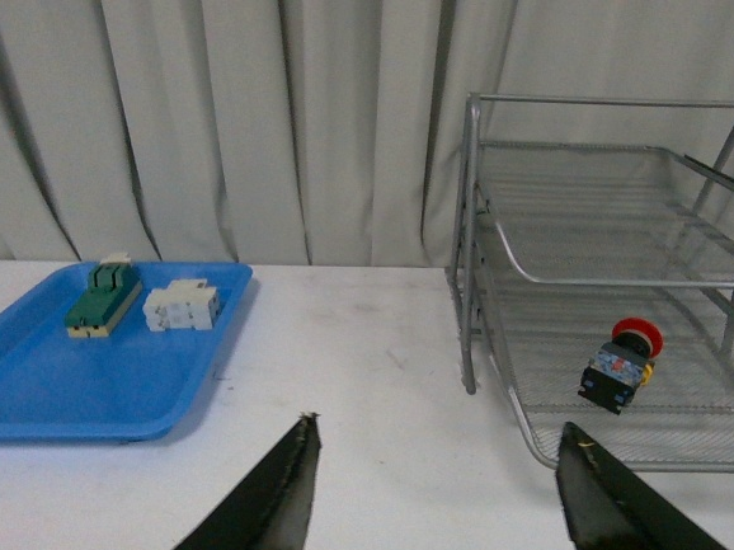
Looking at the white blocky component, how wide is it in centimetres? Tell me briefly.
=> For the white blocky component, the width is 8.4cm.
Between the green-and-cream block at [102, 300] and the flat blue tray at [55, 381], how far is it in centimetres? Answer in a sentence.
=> The direct distance between the flat blue tray and the green-and-cream block works out to 12.2cm.
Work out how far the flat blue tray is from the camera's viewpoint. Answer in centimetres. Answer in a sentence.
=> Along the camera's viewing axis, the flat blue tray is 52.0cm out.
